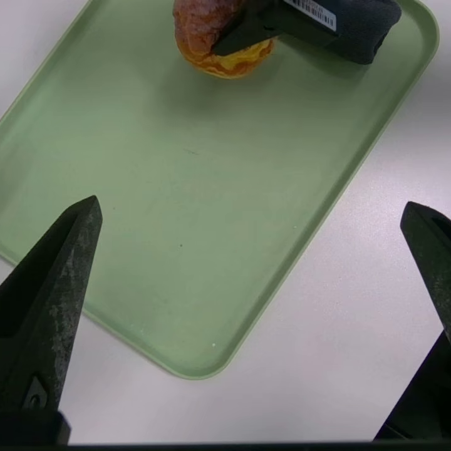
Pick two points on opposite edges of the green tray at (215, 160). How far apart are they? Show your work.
Real span ≈ 27.4 cm
Opposite edges: (65, 33), (328, 210)
Apparent span = √((328 - 65)² + (210 - 33)²) = 317 px
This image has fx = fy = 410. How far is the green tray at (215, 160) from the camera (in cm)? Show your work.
Depth = focal length × real span / apparent span = 410 × 27.4 / 317 = 35.4 cm
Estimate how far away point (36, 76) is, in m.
0.341
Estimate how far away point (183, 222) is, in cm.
34.5
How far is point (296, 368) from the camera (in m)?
0.343
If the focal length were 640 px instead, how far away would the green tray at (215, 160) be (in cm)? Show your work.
Depth = focal length × real span / apparent span = 640 × 27.4 / 317 = 55.3 cm
